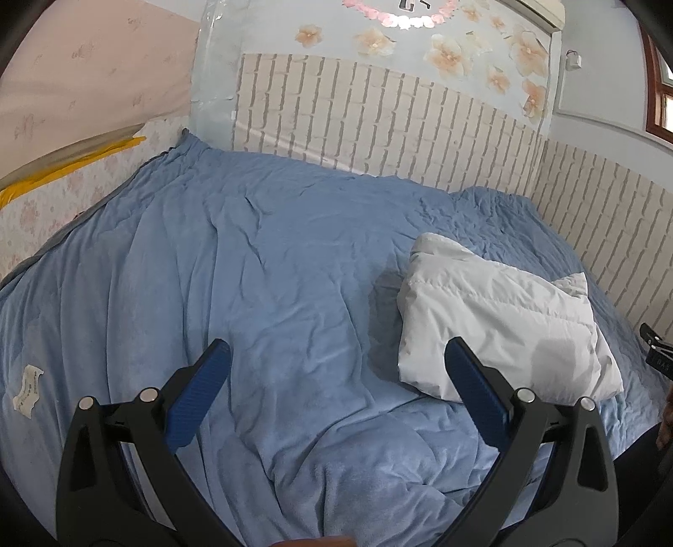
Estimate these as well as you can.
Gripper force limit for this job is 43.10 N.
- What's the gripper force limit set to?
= 43.10 N
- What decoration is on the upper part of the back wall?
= It has large pale peach and cream flowers on it.
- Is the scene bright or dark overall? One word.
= Bright
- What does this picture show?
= A wrist or hand-held gripper view of a rumpled blue bed cover with a white pillow-like padded item on it, in a room with patterned walls.
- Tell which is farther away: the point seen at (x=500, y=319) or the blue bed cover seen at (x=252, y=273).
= blue bed cover
